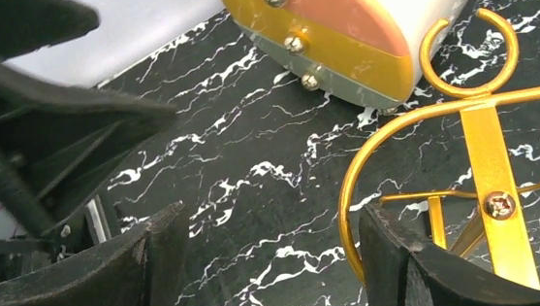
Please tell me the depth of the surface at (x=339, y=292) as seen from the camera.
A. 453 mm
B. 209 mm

A. 453 mm

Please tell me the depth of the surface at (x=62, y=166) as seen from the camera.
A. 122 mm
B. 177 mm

B. 177 mm

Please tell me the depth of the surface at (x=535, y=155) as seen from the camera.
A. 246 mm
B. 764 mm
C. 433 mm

C. 433 mm

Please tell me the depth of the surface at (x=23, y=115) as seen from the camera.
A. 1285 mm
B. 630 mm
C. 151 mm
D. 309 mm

C. 151 mm

